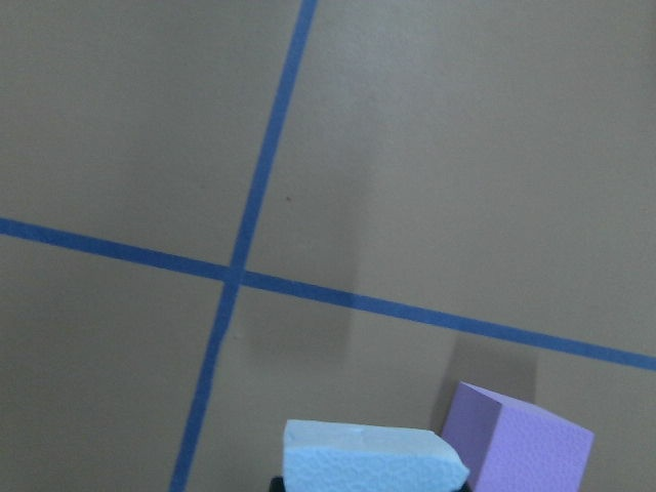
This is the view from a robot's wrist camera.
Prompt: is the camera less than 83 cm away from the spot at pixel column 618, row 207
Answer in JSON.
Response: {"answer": true}

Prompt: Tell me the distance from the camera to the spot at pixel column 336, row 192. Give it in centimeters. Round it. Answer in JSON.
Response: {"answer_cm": 32}

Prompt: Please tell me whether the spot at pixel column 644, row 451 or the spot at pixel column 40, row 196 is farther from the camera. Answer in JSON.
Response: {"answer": "spot at pixel column 644, row 451"}

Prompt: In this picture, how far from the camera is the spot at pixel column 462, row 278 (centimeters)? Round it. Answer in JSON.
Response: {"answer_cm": 33}

